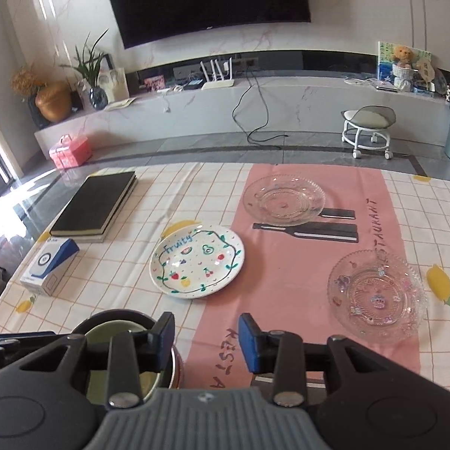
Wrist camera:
1. Turn this picture through a full turn: is the black notebook then on the right or left of it?
left
2. Of the two sideways gaps around the black notebook, is the gap to the left border the smaller one?
yes
